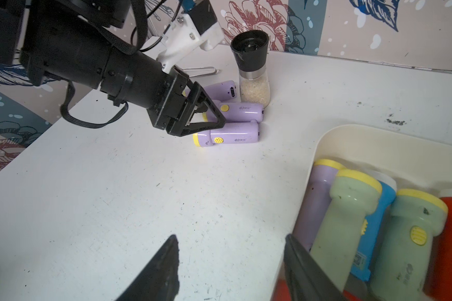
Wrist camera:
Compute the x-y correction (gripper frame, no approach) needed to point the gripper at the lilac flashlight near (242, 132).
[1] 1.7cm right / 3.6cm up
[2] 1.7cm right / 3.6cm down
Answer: [2]
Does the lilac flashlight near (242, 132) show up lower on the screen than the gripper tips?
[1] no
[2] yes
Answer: [1]
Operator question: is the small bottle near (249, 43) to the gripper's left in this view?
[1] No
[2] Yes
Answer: [1]
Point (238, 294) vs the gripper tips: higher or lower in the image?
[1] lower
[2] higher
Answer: [1]
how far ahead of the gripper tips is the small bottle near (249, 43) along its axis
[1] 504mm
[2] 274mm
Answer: [2]
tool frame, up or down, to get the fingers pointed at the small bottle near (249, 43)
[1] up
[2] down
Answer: [1]
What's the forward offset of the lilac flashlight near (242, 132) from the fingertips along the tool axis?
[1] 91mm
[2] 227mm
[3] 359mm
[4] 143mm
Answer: [2]
